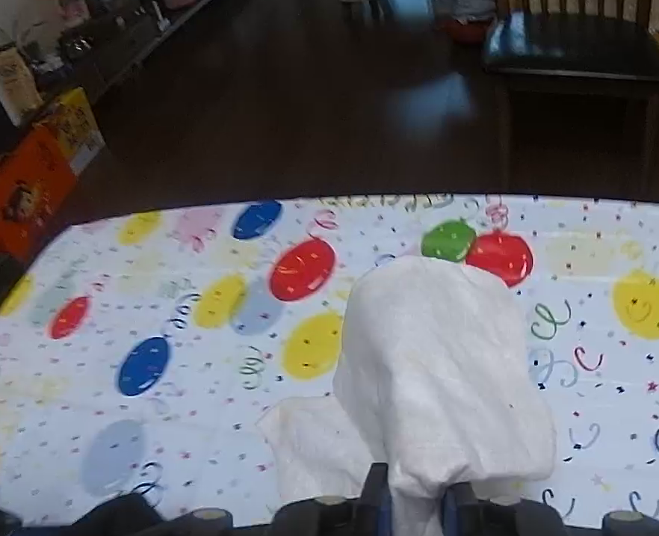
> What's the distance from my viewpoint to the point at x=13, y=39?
2.2 m
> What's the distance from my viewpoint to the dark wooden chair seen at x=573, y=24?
1.3 m
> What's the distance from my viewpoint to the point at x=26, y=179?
2.0 m
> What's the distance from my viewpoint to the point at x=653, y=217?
0.3 m
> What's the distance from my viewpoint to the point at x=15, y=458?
0.3 m
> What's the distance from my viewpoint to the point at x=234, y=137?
2.1 m
